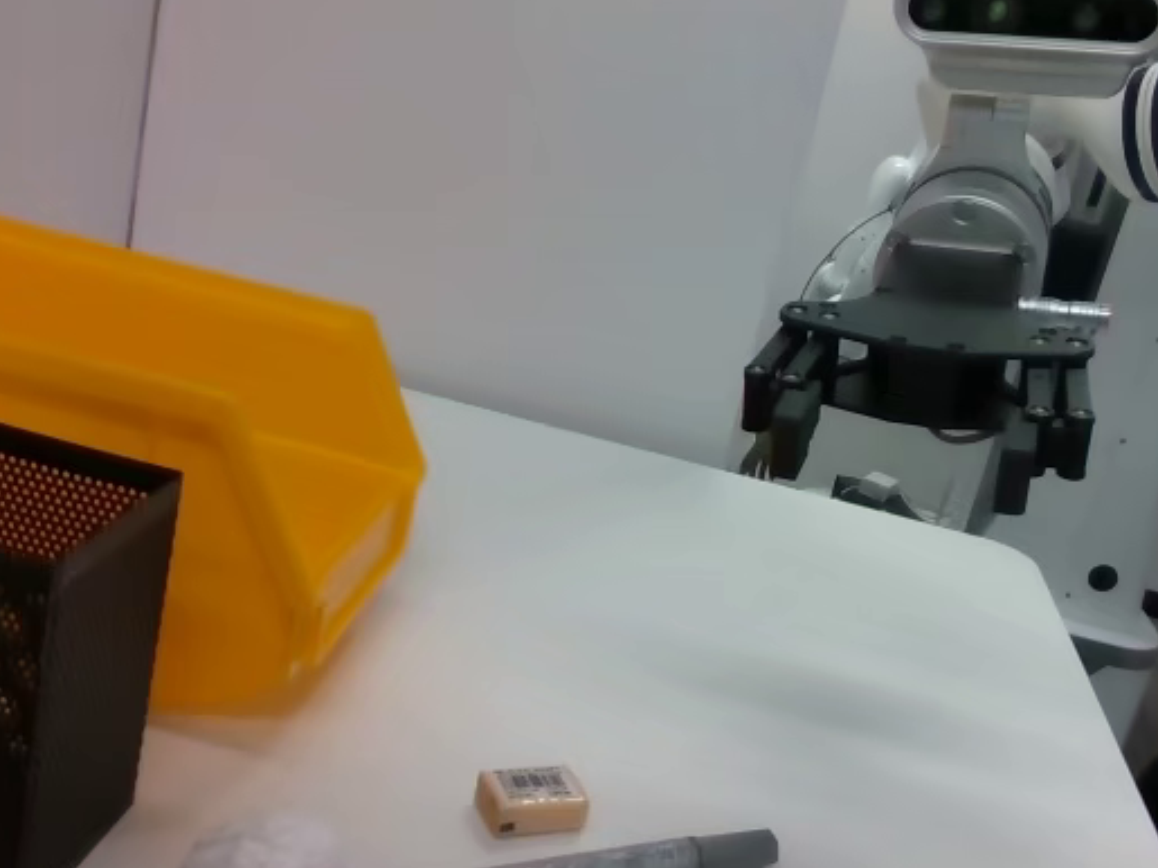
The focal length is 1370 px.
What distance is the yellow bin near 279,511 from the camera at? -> Around 433 millimeters.
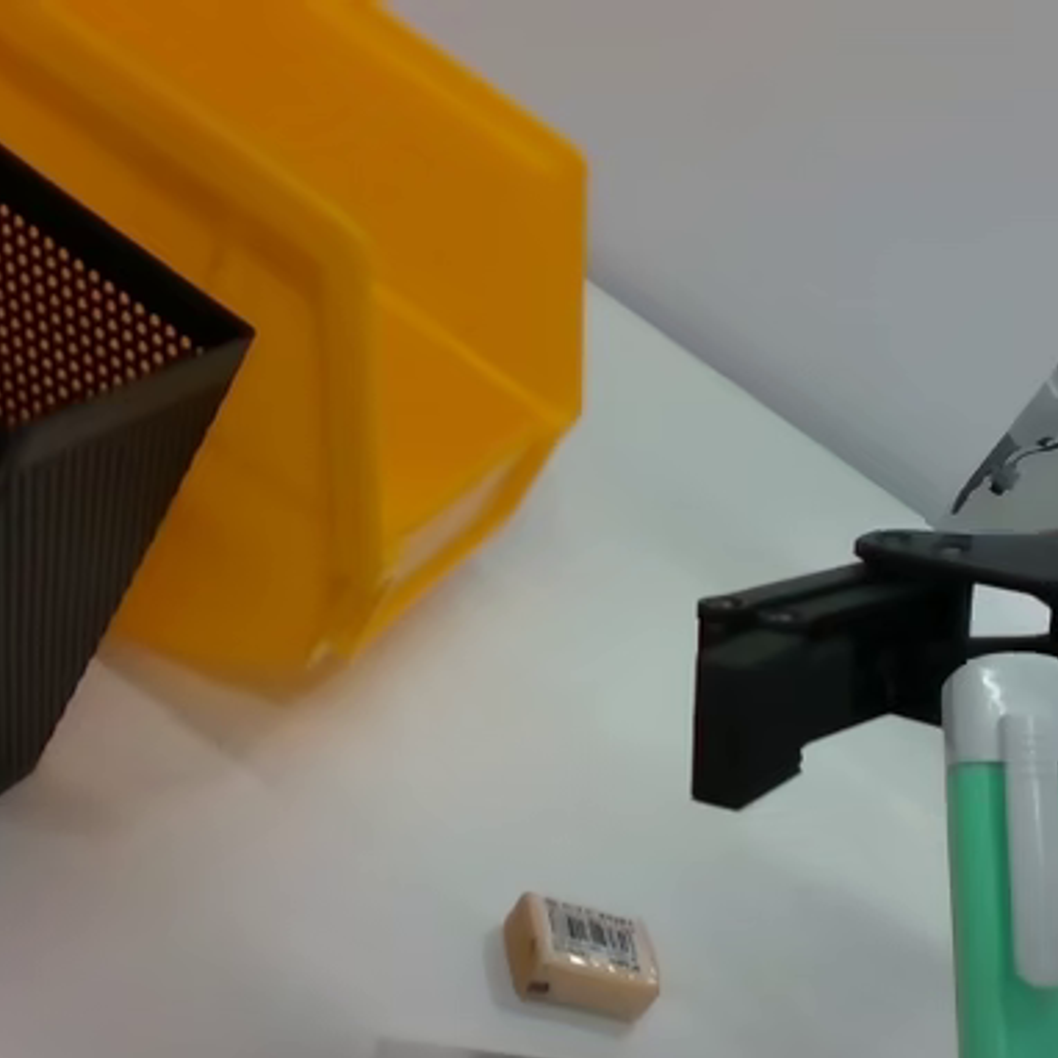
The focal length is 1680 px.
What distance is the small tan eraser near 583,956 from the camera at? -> Around 370 millimeters.
